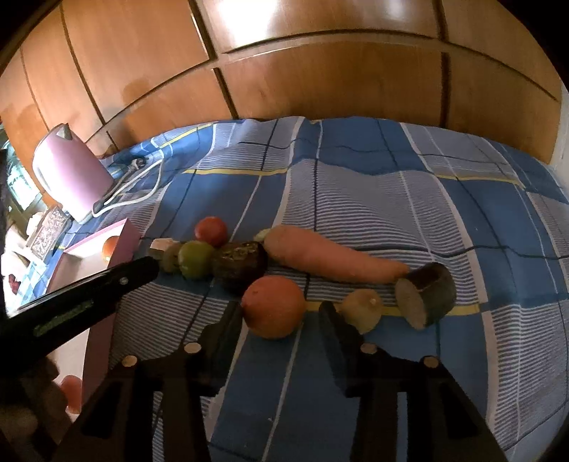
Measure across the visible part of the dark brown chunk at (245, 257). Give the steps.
Real size ≈ 4.1 cm
Edge pixels: (219, 281), (261, 244)
Apparent size = √((261 − 219)² + (281 − 244)²) = 56 px
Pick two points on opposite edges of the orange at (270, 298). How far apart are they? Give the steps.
Real size ≈ 3.7 cm
Edge pixels: (263, 276), (284, 337)
Apparent size = √((284 − 263)² + (337 − 276)²) = 65 px
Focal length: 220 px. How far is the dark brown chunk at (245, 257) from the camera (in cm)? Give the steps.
Distance from the camera = focal length × real size ÷ apparent size = 220 × 4.1 ÷ 56 = 16.1 cm
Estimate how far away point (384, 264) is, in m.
0.128
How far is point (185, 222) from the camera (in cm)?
23.0
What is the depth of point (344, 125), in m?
0.280
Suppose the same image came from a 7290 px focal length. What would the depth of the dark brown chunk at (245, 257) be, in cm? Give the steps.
Distance from the camera = focal length × real size ÷ apparent size = 7290 × 4.1 ÷ 56 = 533.7 cm
